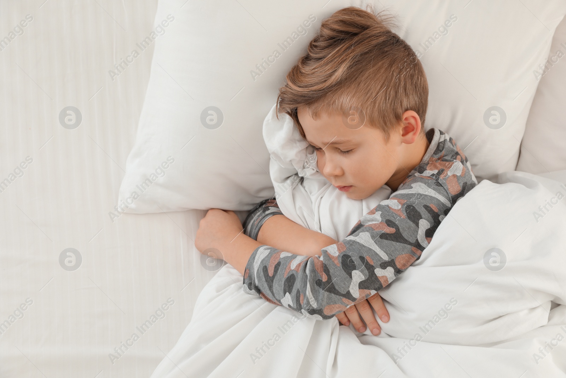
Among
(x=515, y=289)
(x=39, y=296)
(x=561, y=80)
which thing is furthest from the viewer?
(x=561, y=80)

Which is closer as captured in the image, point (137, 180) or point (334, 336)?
point (334, 336)

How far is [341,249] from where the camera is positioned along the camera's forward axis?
2.46 feet

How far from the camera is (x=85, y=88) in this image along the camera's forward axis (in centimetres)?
104

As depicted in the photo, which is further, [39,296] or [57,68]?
[57,68]

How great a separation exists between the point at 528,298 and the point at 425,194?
0.79ft

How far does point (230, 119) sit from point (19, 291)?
56 cm

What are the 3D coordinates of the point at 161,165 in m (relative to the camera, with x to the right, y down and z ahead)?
(-0.28, -0.05, 0.94)

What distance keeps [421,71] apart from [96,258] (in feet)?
2.62

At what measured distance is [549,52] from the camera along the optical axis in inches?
39.2

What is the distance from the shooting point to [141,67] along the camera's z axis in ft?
3.59

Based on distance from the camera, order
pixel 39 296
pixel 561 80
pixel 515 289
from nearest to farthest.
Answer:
pixel 515 289, pixel 39 296, pixel 561 80

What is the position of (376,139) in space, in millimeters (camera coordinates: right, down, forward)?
(184, -98, 800)

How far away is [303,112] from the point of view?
83cm

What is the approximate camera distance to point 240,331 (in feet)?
2.46

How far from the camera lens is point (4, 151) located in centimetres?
96

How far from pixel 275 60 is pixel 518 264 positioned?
604mm

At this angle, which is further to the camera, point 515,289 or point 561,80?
point 561,80

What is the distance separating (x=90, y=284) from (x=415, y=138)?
0.74 meters

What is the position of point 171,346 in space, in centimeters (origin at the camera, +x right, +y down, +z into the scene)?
(-23, 32, 83)

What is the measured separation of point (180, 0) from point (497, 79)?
718 mm

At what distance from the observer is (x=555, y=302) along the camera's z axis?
71 cm

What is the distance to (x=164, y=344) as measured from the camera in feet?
2.71
